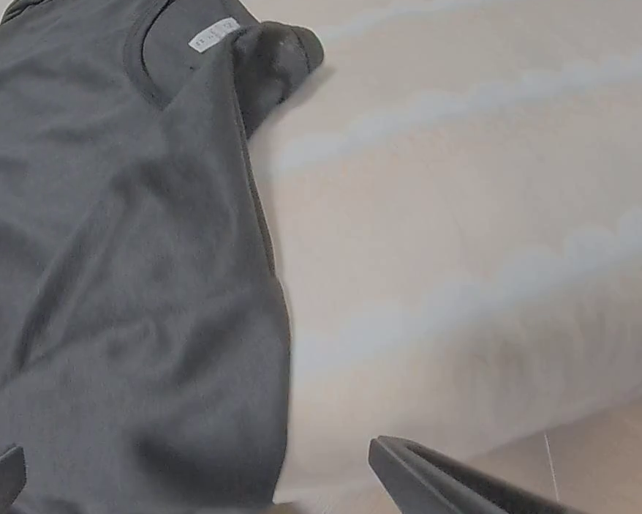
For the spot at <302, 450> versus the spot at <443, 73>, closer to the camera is the spot at <302, 450>.
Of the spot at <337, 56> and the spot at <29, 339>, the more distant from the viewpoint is the spot at <337, 56>.
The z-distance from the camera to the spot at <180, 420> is 0.110 metres.
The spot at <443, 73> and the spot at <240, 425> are 0.171 metres apart.
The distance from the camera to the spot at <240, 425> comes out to 0.114 metres.
